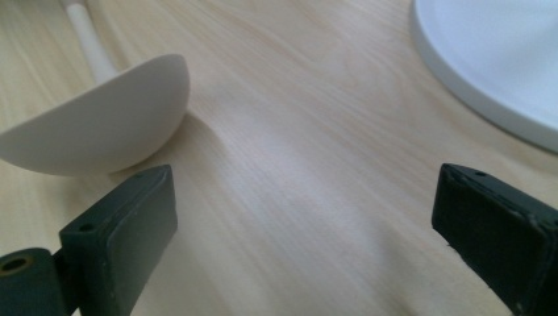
I need the depth offset of point (187, 202) relative to point (61, 128), please.
approx. 3.7 centimetres
Tell me the distance between the camera and the bowl at (99, 125).
approx. 11.2 centimetres
what's the real distance the bowl at (99, 125) to point (419, 166)
approx. 14.4 centimetres
Is the separation between point (374, 104) and the camera under 9.1 centimetres? Return a boolean.
false
For this image, determine the depth of point (61, 99).
approx. 19.1 centimetres
